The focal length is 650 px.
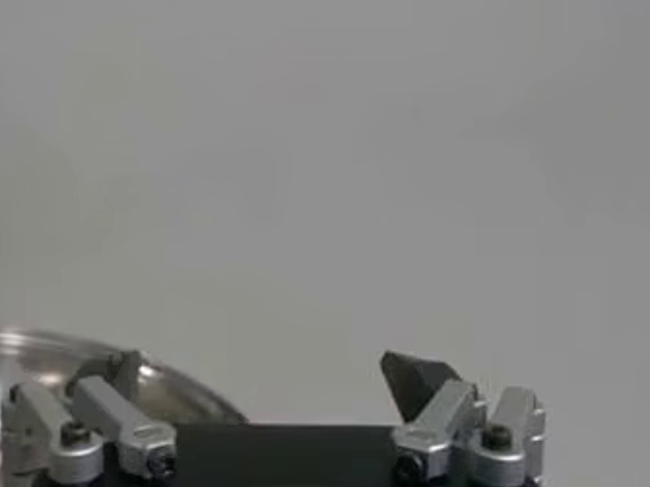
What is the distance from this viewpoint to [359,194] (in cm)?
58.2

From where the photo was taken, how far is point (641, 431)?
19.10 inches

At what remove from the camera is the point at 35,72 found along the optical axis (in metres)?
0.826

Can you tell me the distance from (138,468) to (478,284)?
0.425m

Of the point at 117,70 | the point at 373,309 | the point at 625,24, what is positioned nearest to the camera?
the point at 625,24

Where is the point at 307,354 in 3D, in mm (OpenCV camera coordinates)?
(-18, 104, 614)

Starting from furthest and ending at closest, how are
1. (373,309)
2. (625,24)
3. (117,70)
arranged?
(117,70)
(373,309)
(625,24)

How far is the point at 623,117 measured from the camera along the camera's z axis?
493 millimetres

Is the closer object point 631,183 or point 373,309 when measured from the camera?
point 631,183

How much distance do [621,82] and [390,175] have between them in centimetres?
18.4

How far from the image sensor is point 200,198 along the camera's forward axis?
0.687m

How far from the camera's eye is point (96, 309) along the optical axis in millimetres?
781

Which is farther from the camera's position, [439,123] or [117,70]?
[117,70]

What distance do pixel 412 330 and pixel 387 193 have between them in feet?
0.391

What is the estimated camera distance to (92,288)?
78.5 centimetres

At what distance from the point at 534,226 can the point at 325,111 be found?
21.0 cm

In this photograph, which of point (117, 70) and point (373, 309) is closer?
point (373, 309)

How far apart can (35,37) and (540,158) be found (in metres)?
0.669

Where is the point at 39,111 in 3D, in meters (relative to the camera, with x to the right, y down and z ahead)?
(-0.393, -0.182, 0.836)

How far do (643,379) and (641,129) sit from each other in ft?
0.578

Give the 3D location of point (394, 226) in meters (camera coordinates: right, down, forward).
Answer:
(0.058, -0.015, 0.567)

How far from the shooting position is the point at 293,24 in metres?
0.615

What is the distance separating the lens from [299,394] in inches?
24.39
